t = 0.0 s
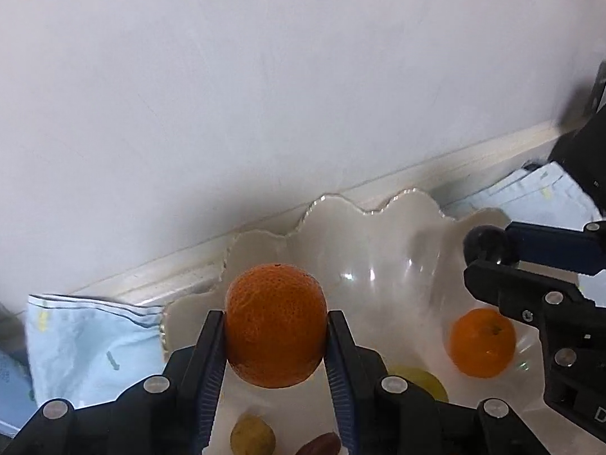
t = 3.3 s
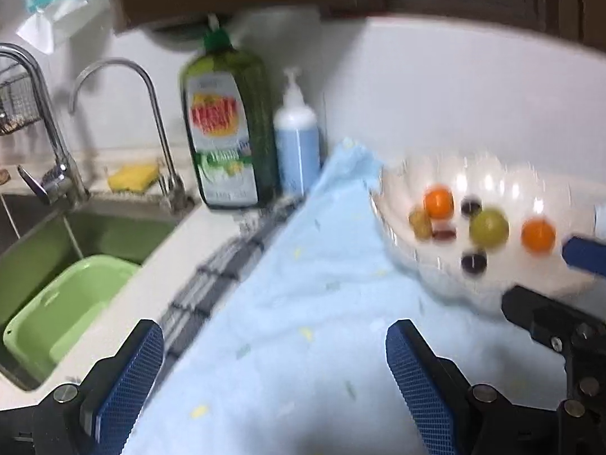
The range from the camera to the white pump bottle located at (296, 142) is 44.3 centimeters.
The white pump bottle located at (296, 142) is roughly 5.7 centimeters across.
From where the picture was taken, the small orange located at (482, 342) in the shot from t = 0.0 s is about 17.7 centimeters away.
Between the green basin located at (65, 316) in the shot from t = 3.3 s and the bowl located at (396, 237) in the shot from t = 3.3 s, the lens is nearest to the bowl.
